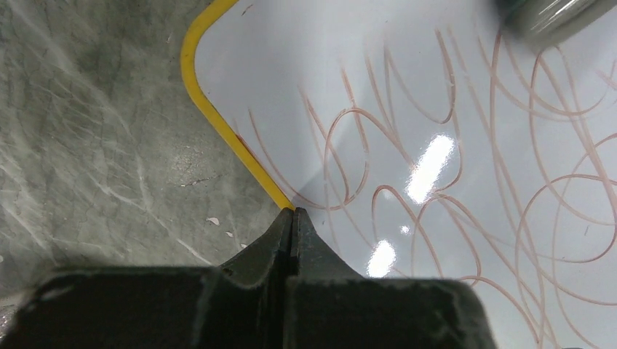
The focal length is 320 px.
**Question:** how about the surface at 222,157, is it farther than 300 millimeters from the camera
True or false?
**Answer:** false

**Question:** Please tell me the depth of the surface at 196,18 as seen from the camera.
**Answer:** 131 millimeters

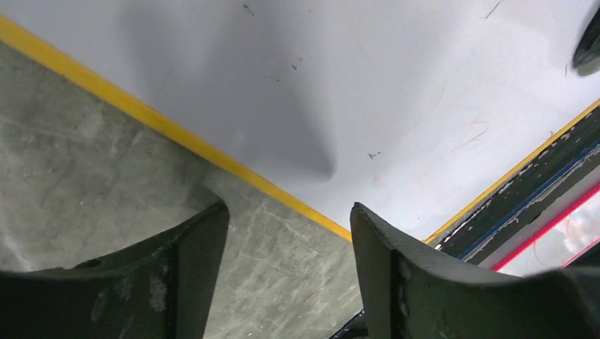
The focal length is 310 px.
**Question:** how about the surface at 588,160, is it farther than 100 millimeters from the camera
True or false?
**Answer:** true

**Question:** Please tell me the depth of the surface at 374,254 as seen from the camera.
**Answer:** 101 millimeters

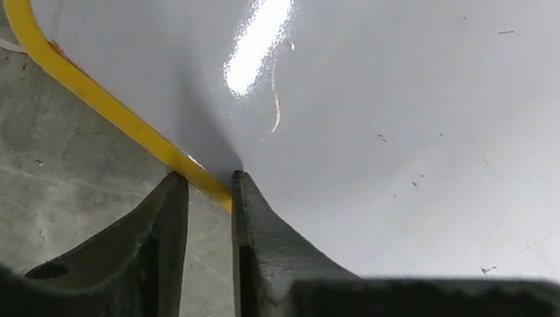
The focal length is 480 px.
**Question:** how about the surface at 515,58, is it farther than 400 millimeters from the camera
True or false?
**Answer:** false

**Question:** Please tell me the depth of the surface at 514,174 as seen from the camera.
**Answer:** 191 millimeters

